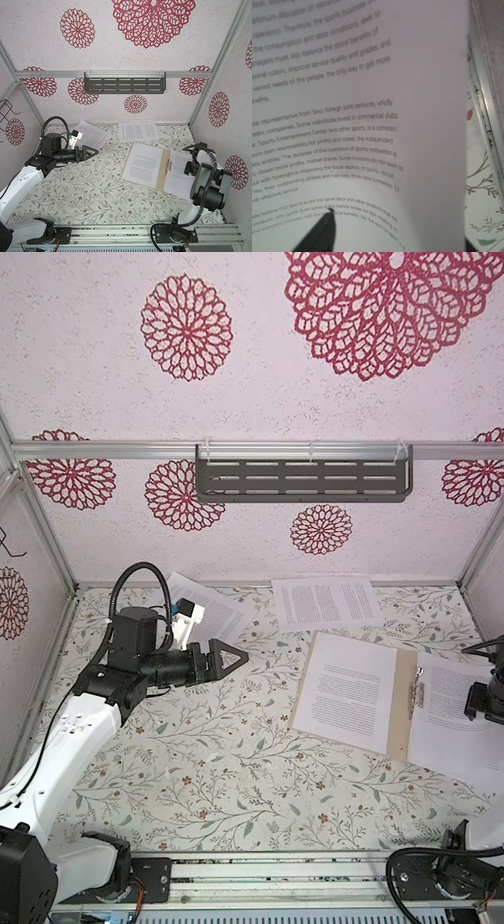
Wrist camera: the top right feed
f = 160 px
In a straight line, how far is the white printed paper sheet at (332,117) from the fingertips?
That's about 69 millimeters.
